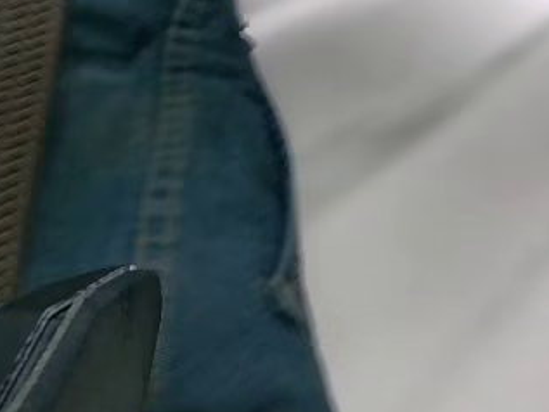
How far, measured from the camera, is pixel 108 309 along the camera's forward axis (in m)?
0.08

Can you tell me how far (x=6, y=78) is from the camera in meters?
0.22

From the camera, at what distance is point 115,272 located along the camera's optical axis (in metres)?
0.09

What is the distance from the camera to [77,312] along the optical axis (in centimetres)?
7.4

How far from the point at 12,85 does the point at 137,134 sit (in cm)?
4.2

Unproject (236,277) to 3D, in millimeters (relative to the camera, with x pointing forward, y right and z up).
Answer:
(231, -12, -24)

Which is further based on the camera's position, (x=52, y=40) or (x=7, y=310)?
(x=52, y=40)

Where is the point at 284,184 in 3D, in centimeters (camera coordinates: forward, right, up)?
(25.9, 0.4, 0.8)

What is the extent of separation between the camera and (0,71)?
0.716 feet

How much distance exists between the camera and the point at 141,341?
0.306 feet

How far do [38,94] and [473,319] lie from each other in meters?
0.17

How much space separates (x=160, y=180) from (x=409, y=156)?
0.408 ft

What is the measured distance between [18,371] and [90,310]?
0.037 feet

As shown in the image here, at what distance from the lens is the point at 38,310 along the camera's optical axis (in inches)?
2.98

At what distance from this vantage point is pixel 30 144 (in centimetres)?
20.8

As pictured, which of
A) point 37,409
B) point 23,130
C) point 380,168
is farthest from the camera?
point 380,168

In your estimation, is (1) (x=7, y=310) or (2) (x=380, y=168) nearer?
(1) (x=7, y=310)

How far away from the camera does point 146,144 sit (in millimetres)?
241

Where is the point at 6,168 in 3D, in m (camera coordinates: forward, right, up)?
(0.201, -0.075, 0.010)

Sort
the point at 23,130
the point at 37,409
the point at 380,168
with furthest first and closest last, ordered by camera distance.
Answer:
1. the point at 380,168
2. the point at 23,130
3. the point at 37,409

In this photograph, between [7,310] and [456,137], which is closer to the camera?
[7,310]

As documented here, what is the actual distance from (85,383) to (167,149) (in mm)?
179

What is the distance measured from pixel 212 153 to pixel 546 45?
24.1 centimetres
